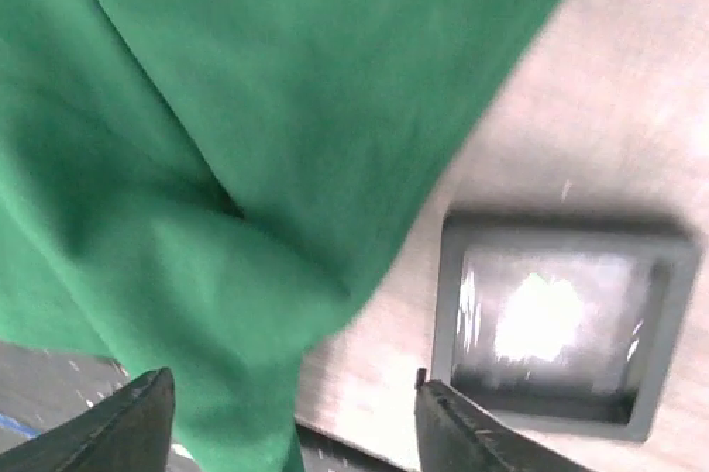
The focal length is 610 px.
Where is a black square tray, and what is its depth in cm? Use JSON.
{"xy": [567, 233], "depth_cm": 16.6}
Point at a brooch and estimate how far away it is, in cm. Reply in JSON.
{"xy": [540, 317], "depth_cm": 19.7}
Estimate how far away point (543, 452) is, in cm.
9.5
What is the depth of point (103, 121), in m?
0.199
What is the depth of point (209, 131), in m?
0.187
